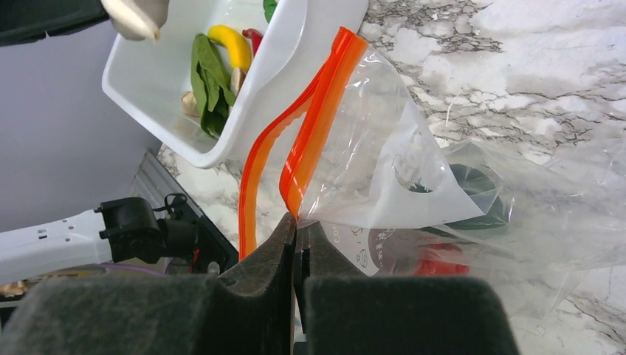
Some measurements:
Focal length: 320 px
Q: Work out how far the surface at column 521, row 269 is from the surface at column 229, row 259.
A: 38.6 cm
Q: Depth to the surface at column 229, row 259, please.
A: 49.7 cm
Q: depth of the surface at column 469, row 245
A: 27.5 cm
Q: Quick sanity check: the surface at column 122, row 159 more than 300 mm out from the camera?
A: yes
